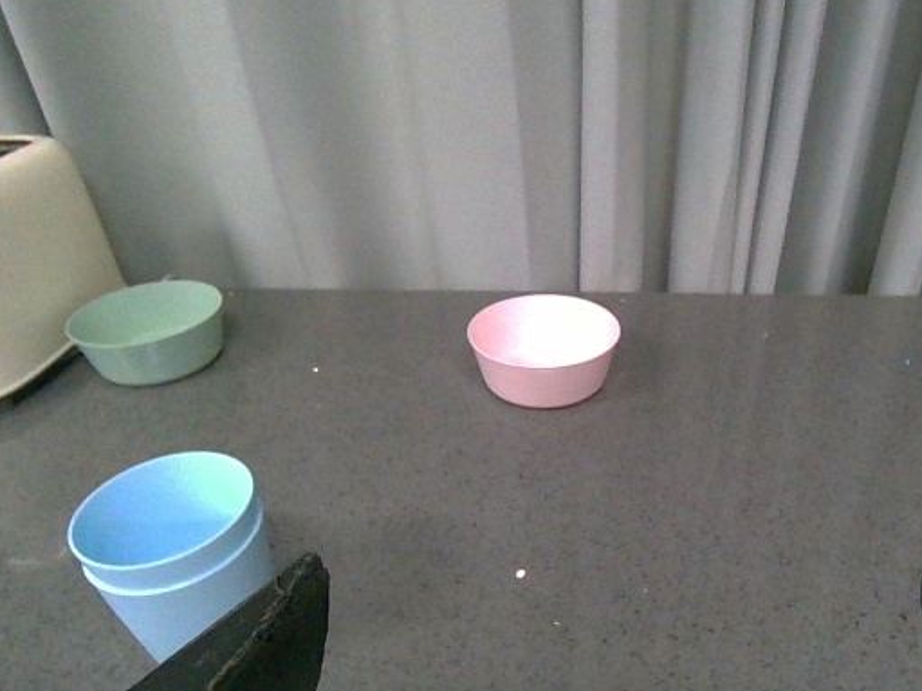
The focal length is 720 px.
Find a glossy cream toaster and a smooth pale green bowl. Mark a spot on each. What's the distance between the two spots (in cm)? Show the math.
Glossy cream toaster: at (51, 264), depth ≈ 60.3 cm
Smooth pale green bowl: at (172, 345), depth ≈ 56.9 cm
Gap across the image ≈ 14.2 cm
Depth gap = 60.3 - 56.9 = 3.4 cm
Total distance = √(gap across the image² + depth gap²) = √(14.2² + 3.4²) = 14.6 cm
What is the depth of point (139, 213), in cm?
71.3
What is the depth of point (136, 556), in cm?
34.1
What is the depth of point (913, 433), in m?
0.527
